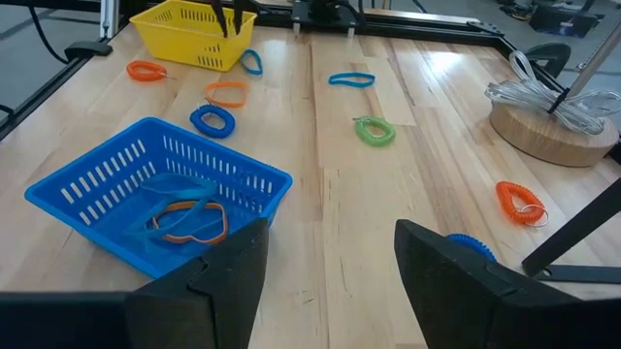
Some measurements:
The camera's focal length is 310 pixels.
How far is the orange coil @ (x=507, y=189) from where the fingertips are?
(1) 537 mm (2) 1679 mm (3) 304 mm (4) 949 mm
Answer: 3
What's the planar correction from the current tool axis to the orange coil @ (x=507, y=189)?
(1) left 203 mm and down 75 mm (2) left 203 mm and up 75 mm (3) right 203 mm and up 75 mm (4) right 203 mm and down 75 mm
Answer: 4
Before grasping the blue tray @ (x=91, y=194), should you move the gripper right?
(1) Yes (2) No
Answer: 2
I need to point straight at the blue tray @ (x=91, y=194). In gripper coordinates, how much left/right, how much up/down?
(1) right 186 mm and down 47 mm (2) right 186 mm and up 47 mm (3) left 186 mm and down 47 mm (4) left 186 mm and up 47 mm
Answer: 3
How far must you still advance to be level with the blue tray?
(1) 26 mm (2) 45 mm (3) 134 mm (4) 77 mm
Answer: 3
